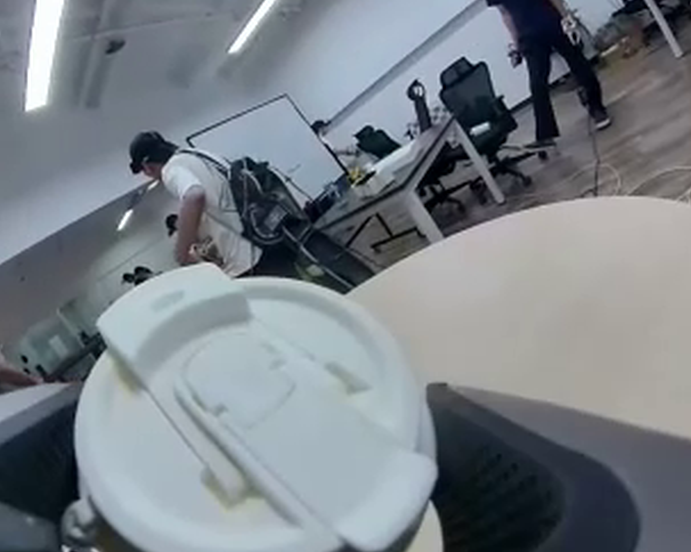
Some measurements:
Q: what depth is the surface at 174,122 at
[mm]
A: Depth: 3592 millimetres.
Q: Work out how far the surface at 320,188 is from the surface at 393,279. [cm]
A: Straight line: 183.8 centimetres.
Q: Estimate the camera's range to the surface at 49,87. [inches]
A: The surface at 49,87 sits about 64.3 inches away.
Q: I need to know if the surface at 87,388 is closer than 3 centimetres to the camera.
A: No.
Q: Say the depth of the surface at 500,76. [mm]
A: Its depth is about 3675 millimetres.
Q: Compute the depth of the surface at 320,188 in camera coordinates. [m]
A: Somewhere near 2.533 metres.
